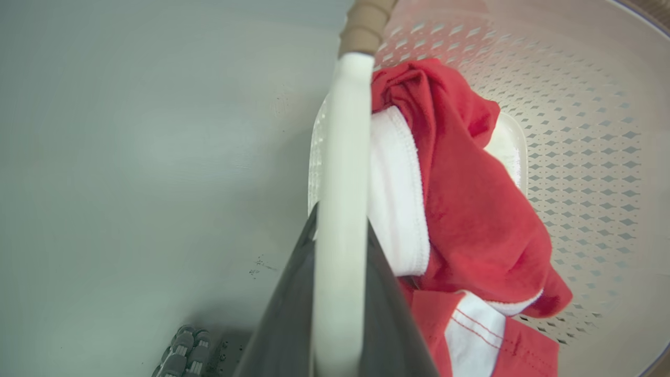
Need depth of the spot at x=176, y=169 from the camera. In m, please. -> 0.293m.
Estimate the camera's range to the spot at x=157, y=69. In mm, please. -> 278mm.
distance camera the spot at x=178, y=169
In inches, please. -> 11.5in.
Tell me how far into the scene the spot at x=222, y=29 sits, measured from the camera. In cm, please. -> 28.6cm.
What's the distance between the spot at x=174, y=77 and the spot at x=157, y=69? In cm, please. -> 2.0cm.
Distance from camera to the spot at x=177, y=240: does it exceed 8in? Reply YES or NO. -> YES.
